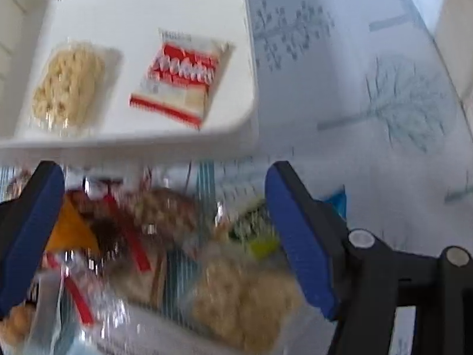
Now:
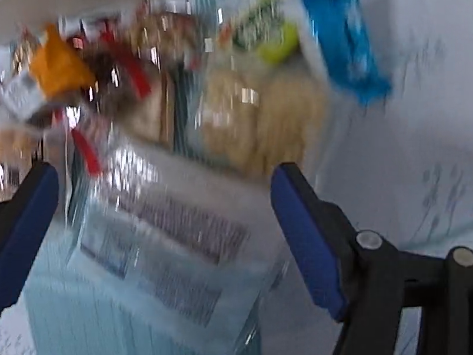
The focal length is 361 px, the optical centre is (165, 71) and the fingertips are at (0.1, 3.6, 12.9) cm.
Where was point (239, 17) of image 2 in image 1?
[237, 213]
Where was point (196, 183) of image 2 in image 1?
[182, 345]
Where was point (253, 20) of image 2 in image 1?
[249, 217]
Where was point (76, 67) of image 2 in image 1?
[81, 231]
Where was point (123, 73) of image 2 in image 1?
[125, 245]
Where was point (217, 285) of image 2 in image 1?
out of view
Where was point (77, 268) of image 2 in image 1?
out of view
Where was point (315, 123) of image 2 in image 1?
[291, 313]
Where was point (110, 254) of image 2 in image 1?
out of view
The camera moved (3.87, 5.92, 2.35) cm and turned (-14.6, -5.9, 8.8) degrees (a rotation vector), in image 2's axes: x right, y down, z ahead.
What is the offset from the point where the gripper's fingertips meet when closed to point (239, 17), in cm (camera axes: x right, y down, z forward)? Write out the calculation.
Match in image 1: (237, 213)
Lens distortion: too large to triangulate
Depth: about 21.8 cm
Right of the camera = (x - centre x) * depth / focal length = (239 - 165) * 21.8 / 361 = 4.5 cm
Down from the camera = (y - centre y) * depth / focal length = (17 - 71) * 21.8 / 361 = -3.3 cm
From the fingertips = (right, down, depth) - fingertips = (4.5, -3.3, 21.8) - (0.1, 3.6, 12.9) = (4.4, -6.9, 8.9) cm
Between the fingers? no
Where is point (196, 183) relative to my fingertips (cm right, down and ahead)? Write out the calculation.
Match in image 1: (182, 345)
Lens distortion: too large to triangulate
Depth: about 20.4 cm
Right of the camera: about 1.8 cm
Down from the camera: about 6.6 cm
From the fingertips = (right, down, depth) - fingertips = (1.8, 6.6, 20.4) - (0.1, 3.6, 12.9) = (1.7, 3.0, 7.5) cm
Between the fingers? no
